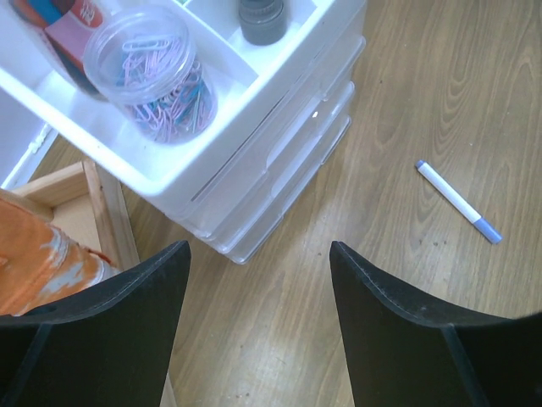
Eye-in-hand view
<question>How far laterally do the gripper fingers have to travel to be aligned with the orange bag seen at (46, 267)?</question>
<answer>17.0 centimeters to the left.</answer>
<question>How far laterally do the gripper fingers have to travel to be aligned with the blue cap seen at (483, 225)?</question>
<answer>23.9 centimeters to the right.</answer>
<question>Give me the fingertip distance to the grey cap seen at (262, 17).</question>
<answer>15.7 centimeters.</answer>
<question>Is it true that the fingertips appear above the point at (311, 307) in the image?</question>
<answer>Yes.</answer>
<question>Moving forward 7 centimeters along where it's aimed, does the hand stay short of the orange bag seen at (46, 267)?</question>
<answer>No.</answer>
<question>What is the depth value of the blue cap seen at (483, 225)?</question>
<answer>36.4 centimeters.</answer>
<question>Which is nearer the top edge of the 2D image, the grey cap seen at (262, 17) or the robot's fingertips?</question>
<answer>The grey cap seen at (262, 17).</answer>
